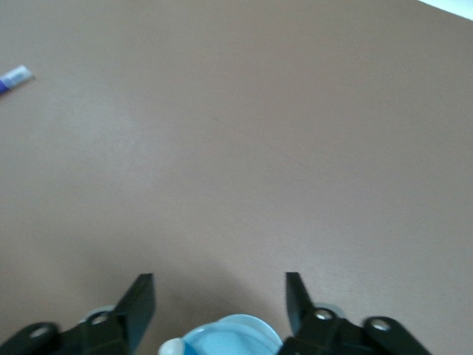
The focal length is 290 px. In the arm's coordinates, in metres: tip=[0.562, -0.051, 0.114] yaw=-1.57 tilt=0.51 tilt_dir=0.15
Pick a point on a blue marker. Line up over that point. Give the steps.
Blue marker: pixel (20, 74)
Going straight down, the gripper lands at: (237, 287)
Error right in the image: about -0.300 m
Error up in the image: about 0.281 m
Image right, in the arm's axes = (cos(yaw), sin(yaw)) = (cos(-1.57), sin(-1.57)) = (0.001, -1.000)
Image up, in the arm's axes = (-sin(yaw), cos(yaw)) = (1.000, 0.001)
Move = error right * image right + error up * image up = -0.300 * (0.001, -1.000) + 0.281 * (1.000, 0.001) = (0.281, 0.300) m
Goal = tip + move = (0.562, -0.051) + (0.281, 0.300) = (0.843, 0.249) m
Length of the move = sqrt(0.281^2 + 0.300^2) = 0.411 m
Lined up before moving (within 0.02 m)? 0.411 >= 0.02, so no
